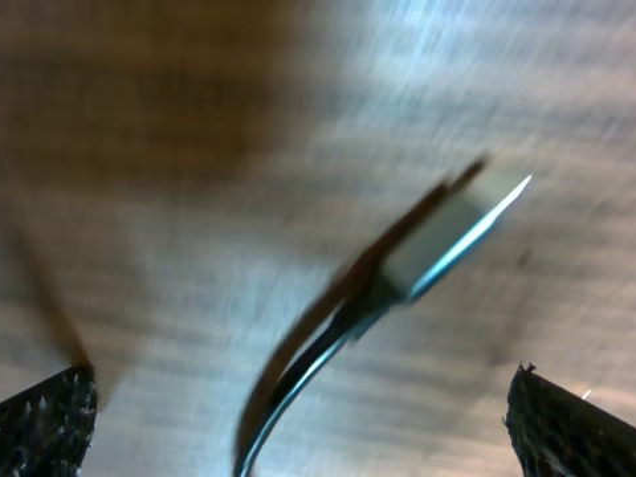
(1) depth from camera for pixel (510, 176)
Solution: 8 cm or so.
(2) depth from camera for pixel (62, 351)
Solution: 9 cm or so.
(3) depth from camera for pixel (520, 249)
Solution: 9 cm or so.
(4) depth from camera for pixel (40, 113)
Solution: 7 cm or so.
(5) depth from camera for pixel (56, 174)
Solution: 7 cm or so.
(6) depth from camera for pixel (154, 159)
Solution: 8 cm or so.
